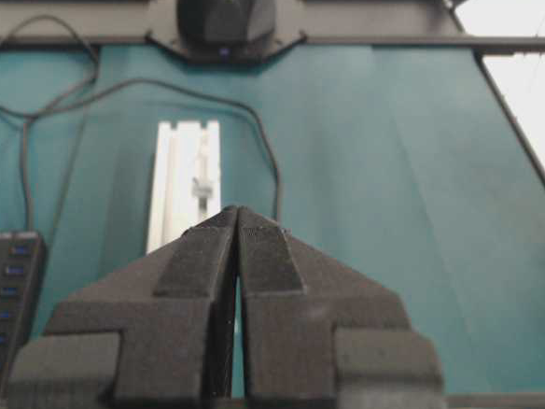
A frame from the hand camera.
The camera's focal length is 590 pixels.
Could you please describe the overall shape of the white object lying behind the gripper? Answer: It is a long, narrow rectangle.
How far from the camera would you say the spot at (x=544, y=347) is (centimeters)? Answer: 45.0 cm.
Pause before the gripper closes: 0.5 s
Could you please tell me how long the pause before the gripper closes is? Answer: The pause before the gripper closes is 0.5 s.
Out of the spot at (x=465, y=16) and the rail at (x=186, y=189), which is closer in? Answer: The rail at (x=186, y=189).
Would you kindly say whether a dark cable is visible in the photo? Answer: Yes, it is.
how far between the spot at (x=544, y=347) and the spot at (x=107, y=102)
(in centimeters) Answer: 47.4 cm.
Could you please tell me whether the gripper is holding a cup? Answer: No, the gripper isn't holding a cup.
Judging from the image, how far is the spot at (x=367, y=149) from the rail at (x=186, y=189) (centimeters)? Answer: 18.9 cm.
